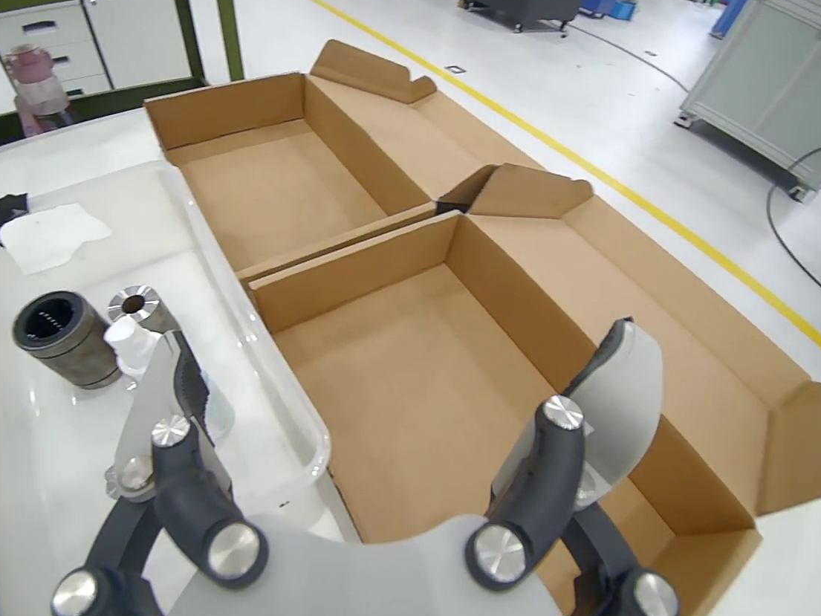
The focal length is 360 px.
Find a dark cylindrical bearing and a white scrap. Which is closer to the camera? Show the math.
Dark cylindrical bearing: pixel (65, 339), depth ~ 24.0 cm
White scrap: pixel (54, 235), depth ~ 29.4 cm
Depths: 24.0 < 29.4
Answer: dark cylindrical bearing
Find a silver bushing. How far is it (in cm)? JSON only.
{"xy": [135, 303], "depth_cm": 28.9}
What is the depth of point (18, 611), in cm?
20.2
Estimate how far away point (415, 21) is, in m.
2.755
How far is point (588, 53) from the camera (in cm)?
284.7
